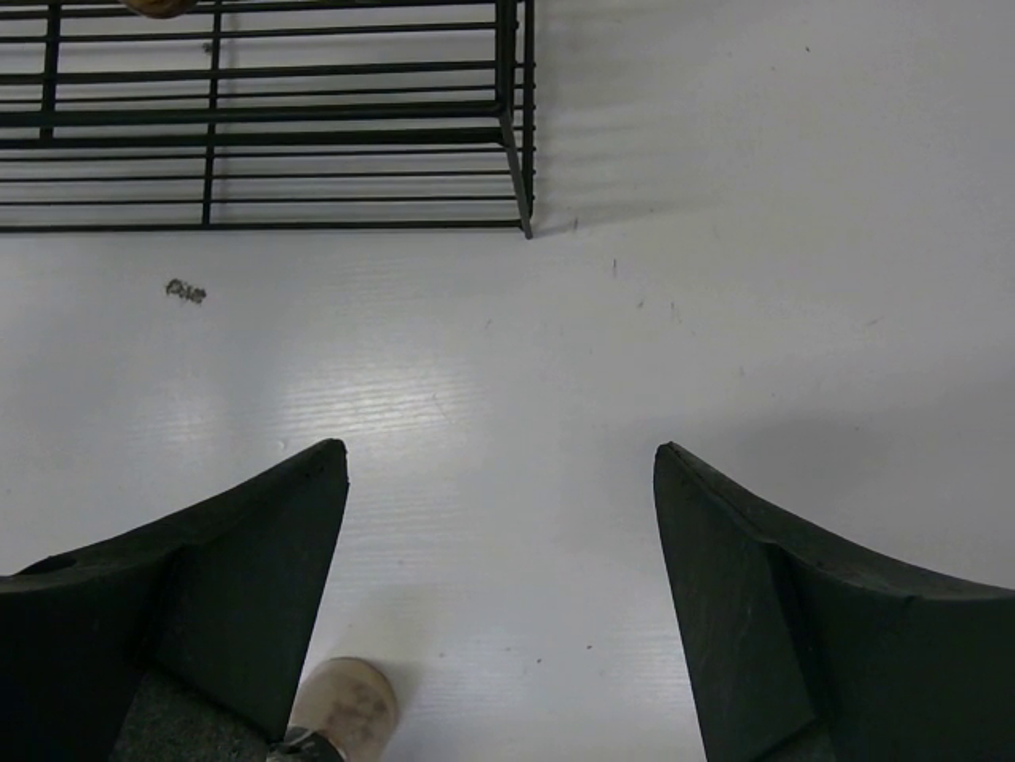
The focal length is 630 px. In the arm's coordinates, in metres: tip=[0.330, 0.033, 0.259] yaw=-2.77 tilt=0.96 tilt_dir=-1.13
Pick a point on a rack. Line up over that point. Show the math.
Rack: pixel (375, 135)
Spot straight below the gripper: (549, 439)
Offset right in the picture ≈ -0.110 m
Offset up in the picture ≈ 0.191 m
Picture right, in the arm's axes = (cos(yaw), sin(yaw)) = (cos(-2.77), sin(-2.77)) = (-0.932, -0.363)
Picture up, in the arm's axes = (-sin(yaw), cos(yaw)) = (0.363, -0.932)
Move = offset right * picture right + offset up * picture up = -0.110 * (-0.932, -0.363) + 0.191 * (0.363, -0.932) = (0.172, -0.138) m
Target = tip + move = (0.330, 0.033) + (0.172, -0.138) = (0.502, -0.105) m
Length of the move = sqrt(0.172^2 + (-0.138)^2) = 0.221 m
Lined up already (within 0.02 m)? 0.221 >= 0.02, so no
